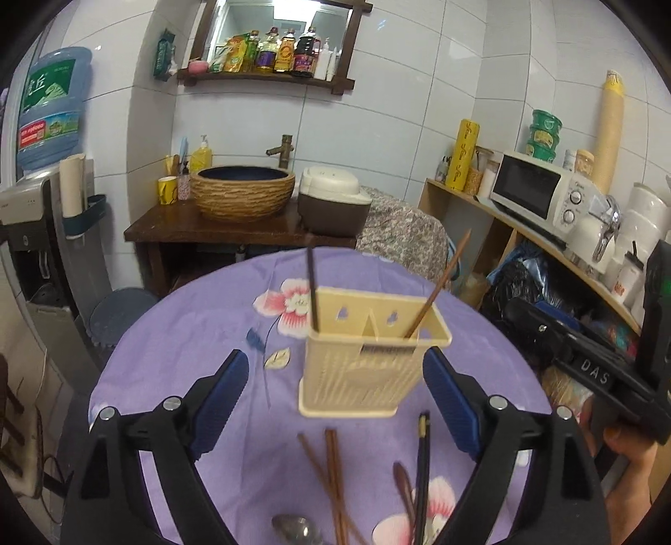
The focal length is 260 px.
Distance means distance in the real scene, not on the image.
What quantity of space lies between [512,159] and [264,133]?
1066mm

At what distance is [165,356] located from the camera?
311 millimetres

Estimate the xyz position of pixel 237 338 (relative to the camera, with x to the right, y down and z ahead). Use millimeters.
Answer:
(-155, 89, 377)

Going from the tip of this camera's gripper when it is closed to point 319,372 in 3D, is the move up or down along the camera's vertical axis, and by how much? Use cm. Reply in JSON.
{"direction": "down", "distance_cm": 5.4}

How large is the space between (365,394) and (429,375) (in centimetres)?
19.2

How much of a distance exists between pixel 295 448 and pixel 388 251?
703 mm

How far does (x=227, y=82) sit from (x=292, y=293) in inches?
39.52

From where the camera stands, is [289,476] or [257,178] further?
[257,178]

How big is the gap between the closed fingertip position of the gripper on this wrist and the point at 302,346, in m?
0.28

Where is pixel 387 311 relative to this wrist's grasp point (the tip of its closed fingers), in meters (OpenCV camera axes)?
(0.059, -0.001, 0.158)

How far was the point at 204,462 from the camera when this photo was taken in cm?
20.7

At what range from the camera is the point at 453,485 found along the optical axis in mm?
223

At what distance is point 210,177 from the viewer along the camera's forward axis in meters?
0.86

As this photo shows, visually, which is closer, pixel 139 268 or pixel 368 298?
pixel 368 298

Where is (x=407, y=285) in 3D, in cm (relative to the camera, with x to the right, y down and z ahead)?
(16.9, 1.0, 59.7)

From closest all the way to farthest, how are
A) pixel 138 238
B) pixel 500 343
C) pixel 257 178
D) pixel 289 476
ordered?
pixel 289 476 < pixel 500 343 < pixel 138 238 < pixel 257 178

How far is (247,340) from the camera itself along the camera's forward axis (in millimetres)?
377

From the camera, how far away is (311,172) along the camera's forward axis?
0.75 meters

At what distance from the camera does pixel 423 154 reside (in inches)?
45.86

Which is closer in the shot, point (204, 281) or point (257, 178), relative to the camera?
point (204, 281)

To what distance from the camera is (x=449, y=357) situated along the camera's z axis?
0.42 meters

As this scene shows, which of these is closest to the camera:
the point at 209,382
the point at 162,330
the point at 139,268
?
the point at 209,382

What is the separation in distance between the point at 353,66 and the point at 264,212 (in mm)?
814

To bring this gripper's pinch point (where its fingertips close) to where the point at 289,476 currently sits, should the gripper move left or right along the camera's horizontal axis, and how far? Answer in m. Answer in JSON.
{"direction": "left", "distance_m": 0.050}

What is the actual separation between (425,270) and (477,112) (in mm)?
974

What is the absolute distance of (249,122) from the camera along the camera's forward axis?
0.92 metres

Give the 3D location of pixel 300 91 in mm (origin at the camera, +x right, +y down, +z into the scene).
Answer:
(-152, -831, 892)
